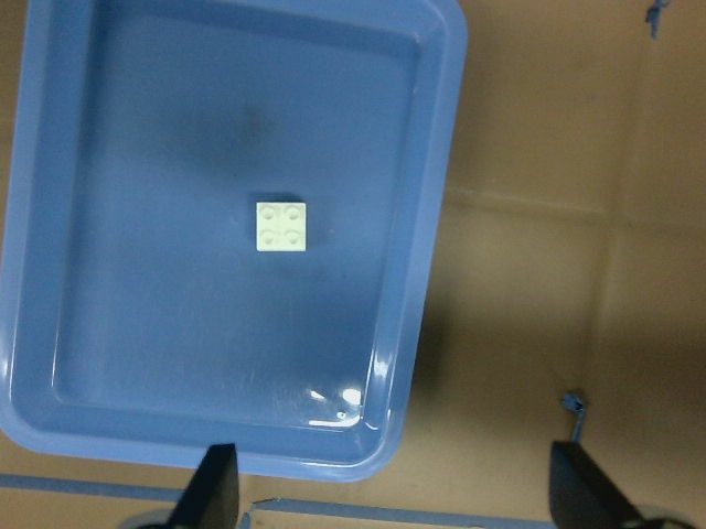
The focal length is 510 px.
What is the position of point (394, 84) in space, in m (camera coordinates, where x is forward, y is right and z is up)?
(0.357, 0.027, 0.128)

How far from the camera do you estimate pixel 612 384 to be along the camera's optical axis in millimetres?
391

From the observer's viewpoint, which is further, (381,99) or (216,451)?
(381,99)

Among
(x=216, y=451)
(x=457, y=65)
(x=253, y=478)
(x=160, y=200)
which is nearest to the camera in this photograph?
(x=216, y=451)

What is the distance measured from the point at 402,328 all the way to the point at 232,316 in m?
0.121

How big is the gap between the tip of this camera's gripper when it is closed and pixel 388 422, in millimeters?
192

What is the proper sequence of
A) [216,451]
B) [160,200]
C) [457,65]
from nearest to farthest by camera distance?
[216,451]
[457,65]
[160,200]

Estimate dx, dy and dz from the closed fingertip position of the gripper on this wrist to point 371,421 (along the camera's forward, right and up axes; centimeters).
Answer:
(20.7, -0.1, -5.4)

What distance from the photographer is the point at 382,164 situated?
14.22 inches

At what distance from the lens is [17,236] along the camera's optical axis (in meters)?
0.315

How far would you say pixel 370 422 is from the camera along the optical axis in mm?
368

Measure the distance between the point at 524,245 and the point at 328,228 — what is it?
5.69 inches

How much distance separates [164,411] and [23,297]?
119 millimetres

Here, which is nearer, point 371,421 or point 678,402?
point 371,421

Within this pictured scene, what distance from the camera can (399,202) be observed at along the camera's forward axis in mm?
362

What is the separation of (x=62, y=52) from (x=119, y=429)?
0.245 meters

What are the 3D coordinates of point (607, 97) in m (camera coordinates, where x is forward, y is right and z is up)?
(0.371, 0.182, 0.123)

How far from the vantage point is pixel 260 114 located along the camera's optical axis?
1.155 feet

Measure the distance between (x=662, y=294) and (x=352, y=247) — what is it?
23.9cm

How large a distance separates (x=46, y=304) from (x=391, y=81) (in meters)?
0.277

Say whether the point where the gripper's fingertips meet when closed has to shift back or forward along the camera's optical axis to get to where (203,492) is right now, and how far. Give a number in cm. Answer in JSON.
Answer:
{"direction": "back", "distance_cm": 4.2}

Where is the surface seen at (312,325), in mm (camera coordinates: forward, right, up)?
(367, -31, -42)

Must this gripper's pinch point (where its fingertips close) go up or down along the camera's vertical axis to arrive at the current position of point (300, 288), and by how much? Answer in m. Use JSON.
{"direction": "up", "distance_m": 0.042}

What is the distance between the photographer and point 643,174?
0.378m

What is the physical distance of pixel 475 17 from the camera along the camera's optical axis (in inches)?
14.11

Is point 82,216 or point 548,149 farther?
point 548,149

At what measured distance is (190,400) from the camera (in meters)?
0.366
